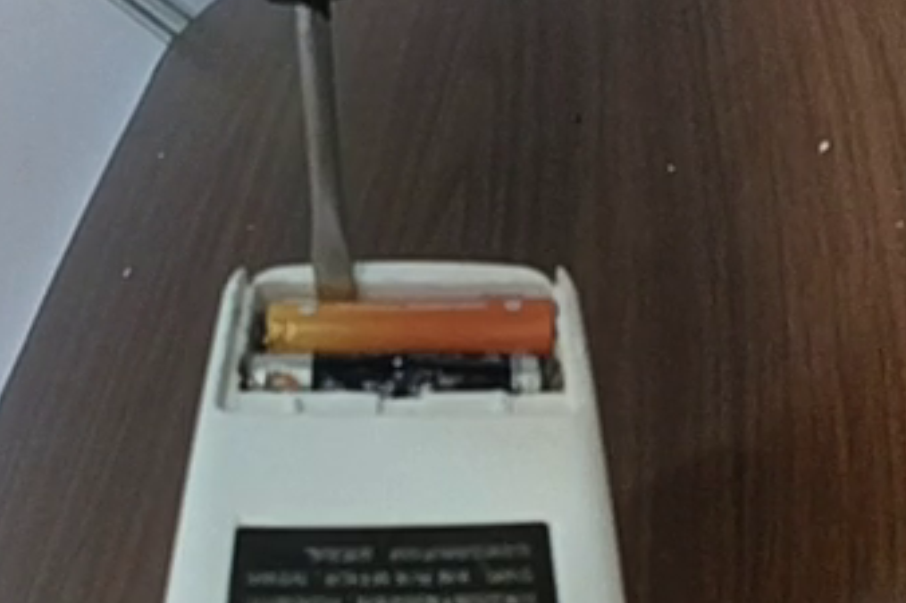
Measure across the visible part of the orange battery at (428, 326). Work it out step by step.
Physical size ≈ 4.2 cm
Opposite edges: (266, 326), (553, 326)
Size in pixels = 553 − 266 = 287 px
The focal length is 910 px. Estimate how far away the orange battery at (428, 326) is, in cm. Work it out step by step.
Distance = focal length × physical size ÷ size in pixels = 910 × 4.2 ÷ 287 = 13.3 cm
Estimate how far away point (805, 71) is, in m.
0.195
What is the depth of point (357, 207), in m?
0.325
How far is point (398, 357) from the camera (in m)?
0.128
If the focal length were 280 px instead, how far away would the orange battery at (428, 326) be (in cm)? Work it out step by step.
Distance = focal length × physical size ÷ size in pixels = 280 × 4.2 ÷ 287 = 4.1 cm
